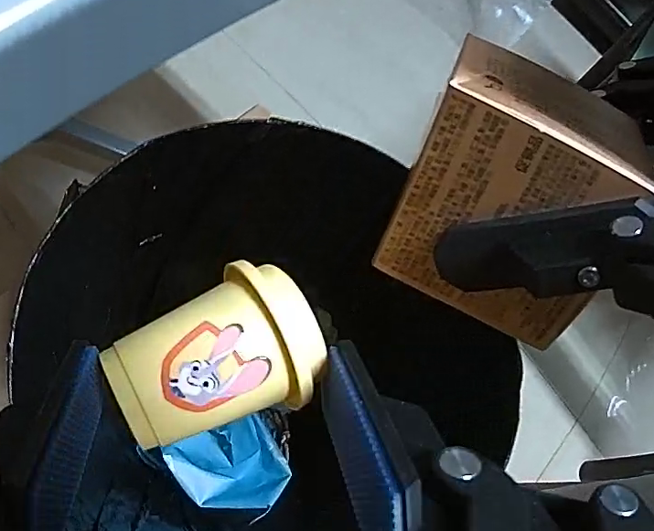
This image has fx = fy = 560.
(1) Would you say the point at (x=504, y=71) lies more than 23 cm from where the camera is? Reply YES or NO.
Solution: NO
(2) What's the distance from my viewpoint to the point at (x=529, y=216), in centimeters?
Solution: 12.5
(3) How much distance separates the camera from the point at (x=594, y=195), in centimeters?
Solution: 11.8
(4) Report the depth value at the point at (x=167, y=79). I need it in centimeters.
Solution: 102.6
